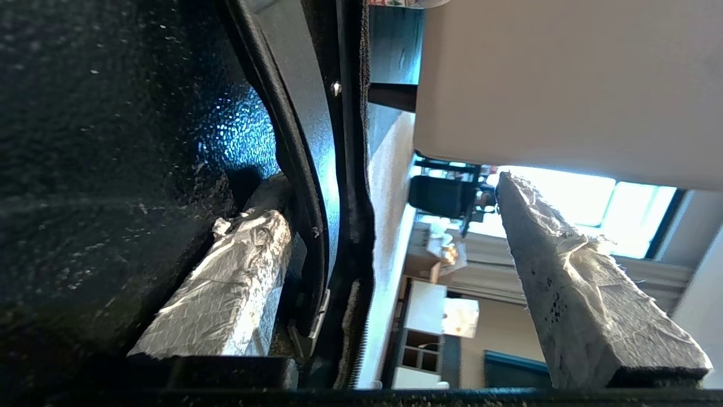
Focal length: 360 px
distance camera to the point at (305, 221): 0.145 m
